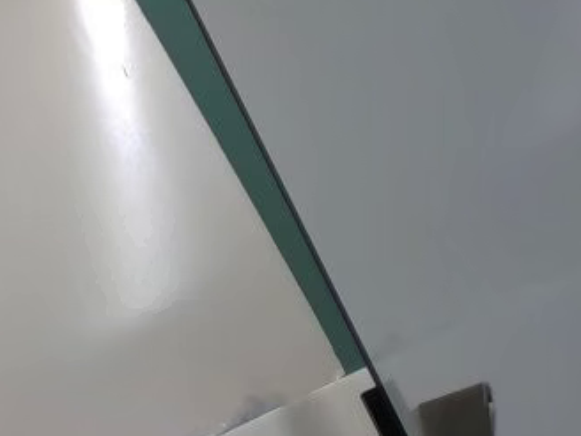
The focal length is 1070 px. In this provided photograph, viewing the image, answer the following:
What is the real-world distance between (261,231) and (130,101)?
0.747 feet

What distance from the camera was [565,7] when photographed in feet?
1.367

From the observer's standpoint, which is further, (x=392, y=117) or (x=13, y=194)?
(x=13, y=194)

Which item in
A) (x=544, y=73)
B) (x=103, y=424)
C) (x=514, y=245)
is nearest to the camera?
(x=544, y=73)

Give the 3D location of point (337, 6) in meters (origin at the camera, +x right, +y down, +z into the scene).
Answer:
(0.026, -0.121, 0.633)

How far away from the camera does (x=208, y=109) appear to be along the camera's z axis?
4.399ft

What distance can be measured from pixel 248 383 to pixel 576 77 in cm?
77.0

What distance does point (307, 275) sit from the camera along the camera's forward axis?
4.015 ft

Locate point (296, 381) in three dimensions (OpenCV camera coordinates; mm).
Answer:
(7, 175, 1143)

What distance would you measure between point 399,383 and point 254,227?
1.378 feet

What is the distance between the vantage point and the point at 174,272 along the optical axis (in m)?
1.198

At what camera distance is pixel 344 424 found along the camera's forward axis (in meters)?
1.061

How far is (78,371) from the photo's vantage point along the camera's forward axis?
115.3 centimetres

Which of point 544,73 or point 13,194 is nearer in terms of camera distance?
point 544,73

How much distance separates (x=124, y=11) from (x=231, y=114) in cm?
18.0

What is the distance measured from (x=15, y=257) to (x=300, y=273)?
12.86 inches

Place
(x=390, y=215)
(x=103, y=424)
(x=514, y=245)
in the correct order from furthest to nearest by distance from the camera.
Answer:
(x=103, y=424) → (x=390, y=215) → (x=514, y=245)

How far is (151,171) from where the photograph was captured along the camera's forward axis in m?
1.248

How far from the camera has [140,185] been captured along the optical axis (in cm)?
124.0

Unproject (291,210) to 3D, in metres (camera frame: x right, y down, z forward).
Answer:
(0.001, -0.007, 0.920)

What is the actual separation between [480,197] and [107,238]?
729 mm

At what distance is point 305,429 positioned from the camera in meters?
1.059

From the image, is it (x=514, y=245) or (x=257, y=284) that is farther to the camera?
(x=257, y=284)
